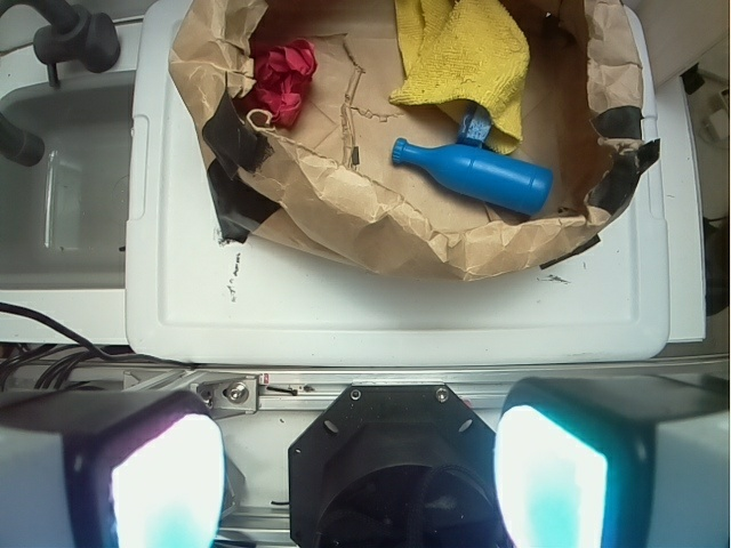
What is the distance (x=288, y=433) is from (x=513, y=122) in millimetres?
272

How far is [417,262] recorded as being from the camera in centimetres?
17.4

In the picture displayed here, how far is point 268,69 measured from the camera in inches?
9.77

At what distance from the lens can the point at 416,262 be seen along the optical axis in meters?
0.175

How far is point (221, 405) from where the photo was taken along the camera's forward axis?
0.278 metres

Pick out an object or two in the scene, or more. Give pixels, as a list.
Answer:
- blue bottle (474, 176)
- white tabletop (378, 314)
- yellow towel (462, 51)
- brown paper bag (378, 235)

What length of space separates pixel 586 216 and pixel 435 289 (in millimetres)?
122

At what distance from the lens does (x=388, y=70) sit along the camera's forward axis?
279 millimetres

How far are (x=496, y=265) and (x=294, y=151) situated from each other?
0.104m

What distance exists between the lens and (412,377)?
0.912 ft

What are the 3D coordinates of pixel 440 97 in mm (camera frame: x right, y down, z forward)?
(63, -124, 252)

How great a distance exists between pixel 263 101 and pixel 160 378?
0.224 m

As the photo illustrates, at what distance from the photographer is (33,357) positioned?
29.5 centimetres

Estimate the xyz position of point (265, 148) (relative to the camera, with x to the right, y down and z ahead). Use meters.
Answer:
(-0.037, -0.060, 0.170)

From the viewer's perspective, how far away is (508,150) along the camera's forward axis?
259 mm
